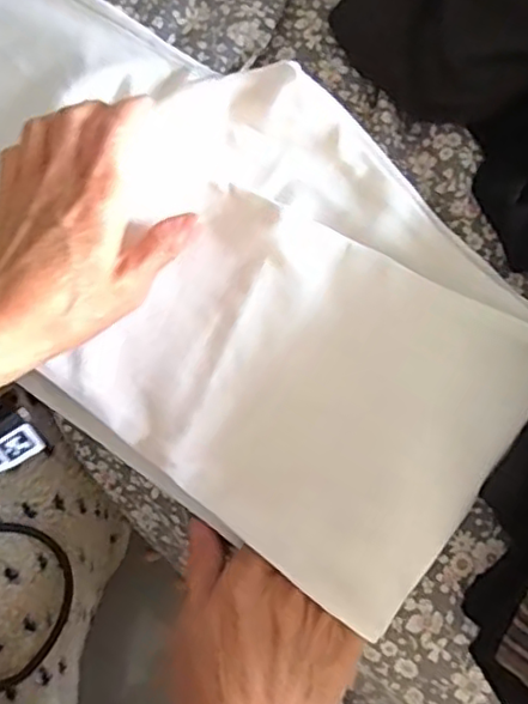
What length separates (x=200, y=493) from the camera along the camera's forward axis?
0.369 m

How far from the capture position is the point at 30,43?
41.5 cm

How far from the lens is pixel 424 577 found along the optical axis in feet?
1.229

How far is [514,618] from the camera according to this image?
339 millimetres

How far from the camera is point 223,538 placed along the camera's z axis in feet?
1.259

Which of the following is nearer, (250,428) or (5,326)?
(5,326)

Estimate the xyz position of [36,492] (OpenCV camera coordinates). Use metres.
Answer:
(-0.133, 0.082, 0.410)

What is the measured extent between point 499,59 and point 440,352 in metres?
0.163

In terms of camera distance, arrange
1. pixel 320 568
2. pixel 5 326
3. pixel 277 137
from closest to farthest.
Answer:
pixel 5 326 < pixel 320 568 < pixel 277 137

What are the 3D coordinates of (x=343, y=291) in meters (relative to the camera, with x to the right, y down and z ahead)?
(0.041, -0.032, 0.387)

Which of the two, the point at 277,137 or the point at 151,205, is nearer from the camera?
the point at 151,205

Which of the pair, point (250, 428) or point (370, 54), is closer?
point (250, 428)

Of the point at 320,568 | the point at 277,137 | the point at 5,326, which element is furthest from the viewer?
the point at 277,137

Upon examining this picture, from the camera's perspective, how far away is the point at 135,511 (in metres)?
0.432

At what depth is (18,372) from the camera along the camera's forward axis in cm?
32.8

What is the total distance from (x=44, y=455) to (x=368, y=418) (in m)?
0.189

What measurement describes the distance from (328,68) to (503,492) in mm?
273

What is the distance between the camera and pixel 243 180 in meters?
0.406

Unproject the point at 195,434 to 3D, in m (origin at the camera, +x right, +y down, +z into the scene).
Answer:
(-0.036, 0.043, 0.374)

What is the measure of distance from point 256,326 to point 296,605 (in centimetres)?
14.2

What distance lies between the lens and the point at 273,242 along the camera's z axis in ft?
1.268

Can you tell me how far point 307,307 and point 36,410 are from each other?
174 millimetres

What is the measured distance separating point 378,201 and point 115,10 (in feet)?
0.664
